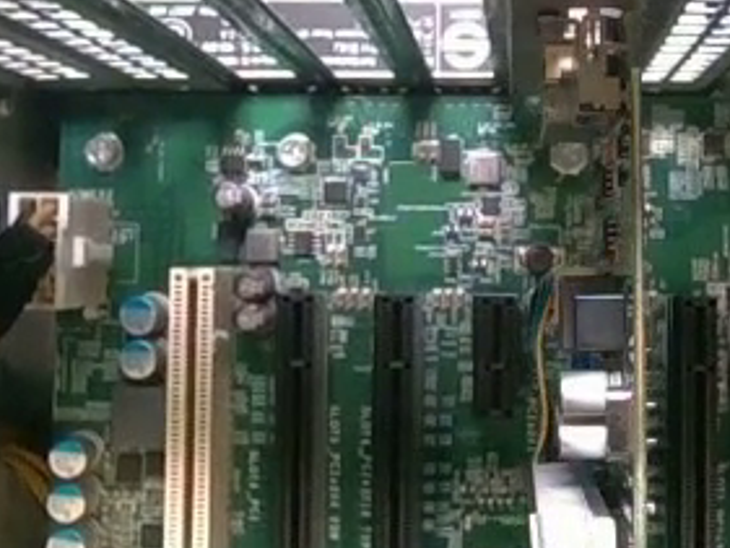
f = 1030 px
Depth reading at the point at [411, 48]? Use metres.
0.185
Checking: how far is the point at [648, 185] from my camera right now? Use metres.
0.212
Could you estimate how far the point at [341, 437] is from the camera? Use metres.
0.222
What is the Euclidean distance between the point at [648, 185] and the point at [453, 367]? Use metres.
0.057
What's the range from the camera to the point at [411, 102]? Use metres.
0.221
